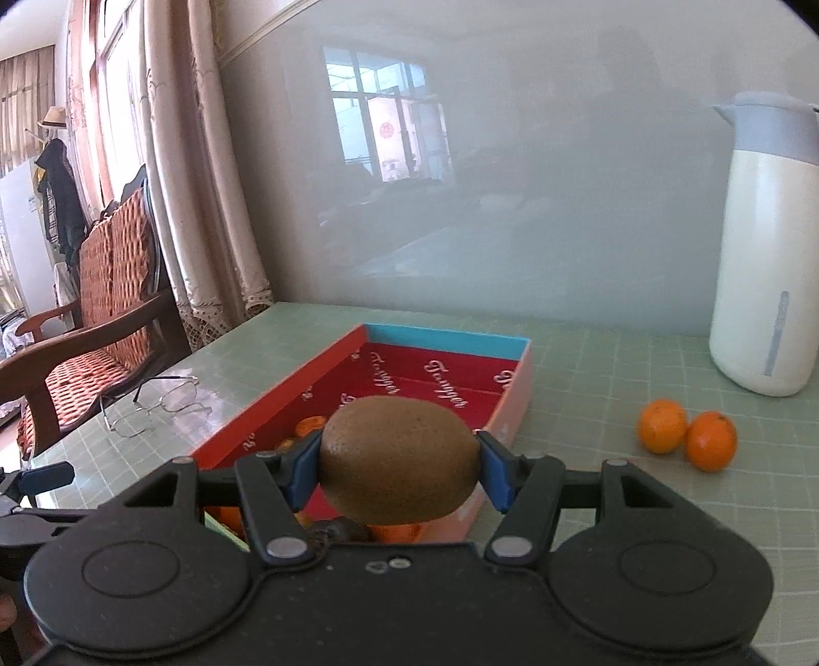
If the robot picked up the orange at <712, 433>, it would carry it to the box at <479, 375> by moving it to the left in the frame.
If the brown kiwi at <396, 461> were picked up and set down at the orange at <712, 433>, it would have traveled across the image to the right.
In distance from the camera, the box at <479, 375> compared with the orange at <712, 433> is farther.
